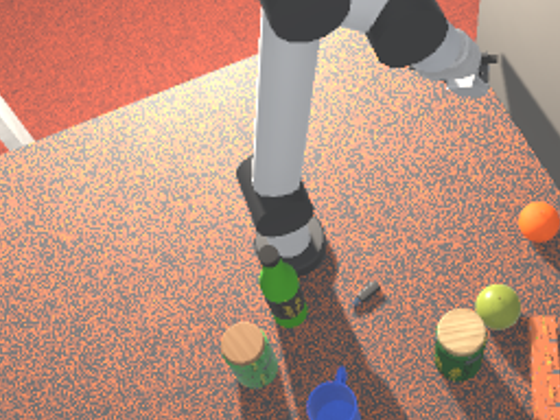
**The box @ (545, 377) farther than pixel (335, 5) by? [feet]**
1.1

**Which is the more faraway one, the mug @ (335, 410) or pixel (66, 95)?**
pixel (66, 95)

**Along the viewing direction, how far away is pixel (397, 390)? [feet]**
4.3

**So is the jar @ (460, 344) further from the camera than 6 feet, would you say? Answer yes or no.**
No.

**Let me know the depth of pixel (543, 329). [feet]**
4.2

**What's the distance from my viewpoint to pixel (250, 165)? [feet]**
4.2

